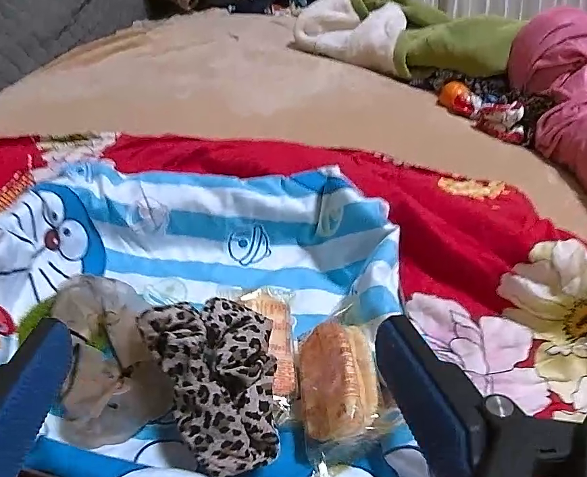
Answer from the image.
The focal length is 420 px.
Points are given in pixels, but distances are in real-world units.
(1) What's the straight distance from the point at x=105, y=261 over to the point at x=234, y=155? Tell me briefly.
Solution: Estimated: 16.8 cm.
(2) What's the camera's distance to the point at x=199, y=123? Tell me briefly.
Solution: About 55.2 cm.
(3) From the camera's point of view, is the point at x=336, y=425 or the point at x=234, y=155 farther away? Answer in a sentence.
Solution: That would be the point at x=234, y=155.
